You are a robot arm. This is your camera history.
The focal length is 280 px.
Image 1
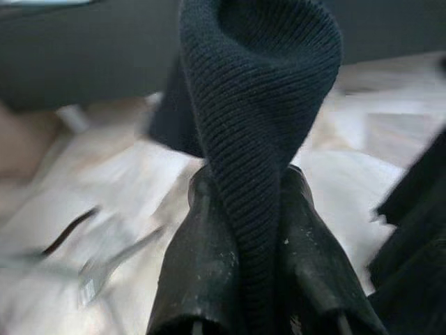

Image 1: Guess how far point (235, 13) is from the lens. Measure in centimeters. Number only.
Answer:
7.5
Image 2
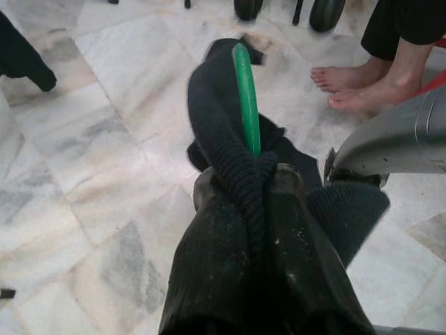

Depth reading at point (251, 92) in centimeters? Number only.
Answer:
9.2
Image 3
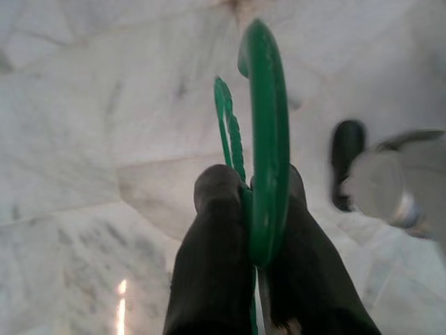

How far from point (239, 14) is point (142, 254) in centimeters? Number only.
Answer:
58.6
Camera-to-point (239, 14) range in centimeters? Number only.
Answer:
55.7
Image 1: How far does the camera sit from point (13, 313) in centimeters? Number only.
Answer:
80.5
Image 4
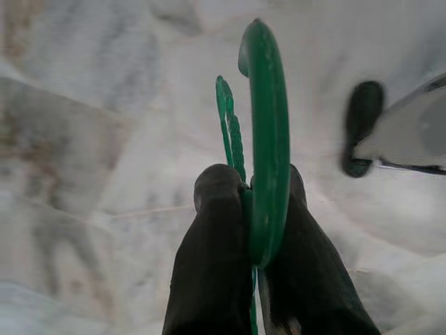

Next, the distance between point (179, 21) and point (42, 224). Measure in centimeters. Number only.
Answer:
69.3
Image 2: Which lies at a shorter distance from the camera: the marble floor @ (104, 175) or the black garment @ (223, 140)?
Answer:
black garment
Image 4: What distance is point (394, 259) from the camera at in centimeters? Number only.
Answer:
62.9
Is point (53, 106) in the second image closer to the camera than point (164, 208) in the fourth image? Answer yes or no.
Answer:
No.
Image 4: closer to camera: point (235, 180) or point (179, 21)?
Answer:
point (235, 180)
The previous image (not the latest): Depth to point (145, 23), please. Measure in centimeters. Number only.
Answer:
59.1
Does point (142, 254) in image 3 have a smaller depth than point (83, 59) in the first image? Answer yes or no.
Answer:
Yes.
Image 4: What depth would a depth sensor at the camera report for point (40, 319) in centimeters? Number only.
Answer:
88.3
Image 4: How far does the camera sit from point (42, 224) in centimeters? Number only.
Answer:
82.5
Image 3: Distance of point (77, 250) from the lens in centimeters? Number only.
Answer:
74.2
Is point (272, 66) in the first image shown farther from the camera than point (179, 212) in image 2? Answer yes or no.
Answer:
No.
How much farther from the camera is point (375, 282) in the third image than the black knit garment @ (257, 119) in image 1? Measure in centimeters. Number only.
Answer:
56.5
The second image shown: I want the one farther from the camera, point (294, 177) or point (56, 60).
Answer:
point (56, 60)
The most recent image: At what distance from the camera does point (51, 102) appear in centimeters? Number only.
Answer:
76.6
